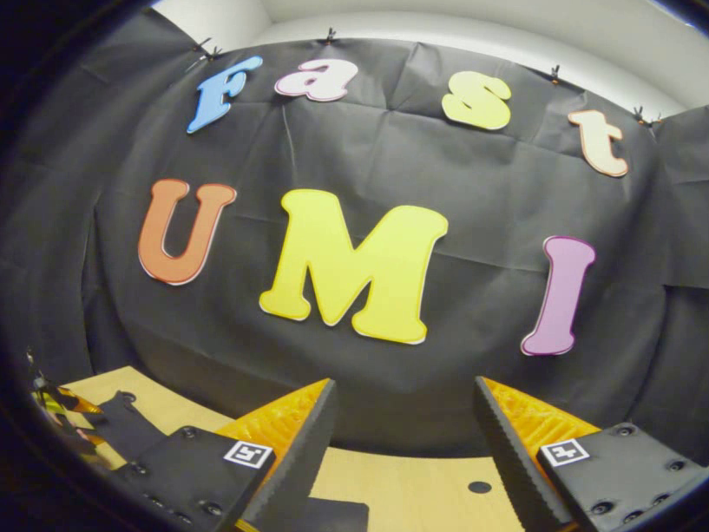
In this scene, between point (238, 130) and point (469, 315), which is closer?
point (469, 315)

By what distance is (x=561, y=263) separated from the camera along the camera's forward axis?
492mm

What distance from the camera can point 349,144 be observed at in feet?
1.968

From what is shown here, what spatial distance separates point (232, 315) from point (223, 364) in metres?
0.144

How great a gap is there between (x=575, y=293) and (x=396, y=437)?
566 mm

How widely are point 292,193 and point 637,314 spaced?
982mm

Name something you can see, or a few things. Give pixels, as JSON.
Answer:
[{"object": "table", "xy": [421, 496]}, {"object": "jeans", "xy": [324, 531]}]

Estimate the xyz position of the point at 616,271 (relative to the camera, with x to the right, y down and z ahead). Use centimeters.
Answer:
(66.3, 1.3, 47.4)

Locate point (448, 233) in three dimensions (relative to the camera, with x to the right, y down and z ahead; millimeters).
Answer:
(191, -76, 542)

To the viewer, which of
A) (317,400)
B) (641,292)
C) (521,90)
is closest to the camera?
(317,400)

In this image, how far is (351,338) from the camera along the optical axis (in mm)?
538

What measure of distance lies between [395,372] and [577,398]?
51.6 centimetres

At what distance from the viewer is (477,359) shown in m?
0.499

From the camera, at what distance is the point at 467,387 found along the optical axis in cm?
50.1

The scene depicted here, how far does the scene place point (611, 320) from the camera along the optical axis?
1.541 ft

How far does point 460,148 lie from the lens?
0.578m

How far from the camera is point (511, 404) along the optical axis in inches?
3.76

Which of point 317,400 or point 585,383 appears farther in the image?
point 585,383
